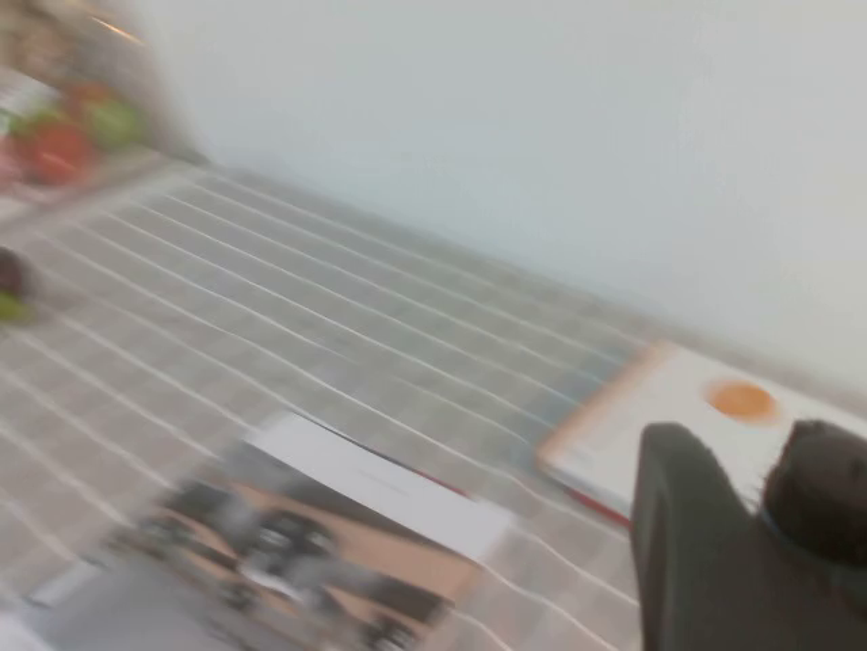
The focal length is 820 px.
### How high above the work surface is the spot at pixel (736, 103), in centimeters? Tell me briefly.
It's 23.0 cm up.

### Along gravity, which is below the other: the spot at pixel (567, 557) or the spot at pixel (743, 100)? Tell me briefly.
It's the spot at pixel (567, 557).

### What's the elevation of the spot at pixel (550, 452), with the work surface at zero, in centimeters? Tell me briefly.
It's 2.8 cm up.

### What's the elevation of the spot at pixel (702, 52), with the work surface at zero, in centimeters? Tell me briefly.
It's 26.2 cm up.

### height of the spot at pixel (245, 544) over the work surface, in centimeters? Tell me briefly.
It's 0.0 cm up.

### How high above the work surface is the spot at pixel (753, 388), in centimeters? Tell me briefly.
It's 3.3 cm up.

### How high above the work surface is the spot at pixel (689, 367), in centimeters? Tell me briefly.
Its height is 3.3 cm.

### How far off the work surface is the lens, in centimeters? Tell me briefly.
It's 40.5 cm up.

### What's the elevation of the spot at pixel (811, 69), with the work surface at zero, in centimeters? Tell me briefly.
Its height is 26.4 cm.

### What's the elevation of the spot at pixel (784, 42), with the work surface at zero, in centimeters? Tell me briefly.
It's 27.9 cm up.

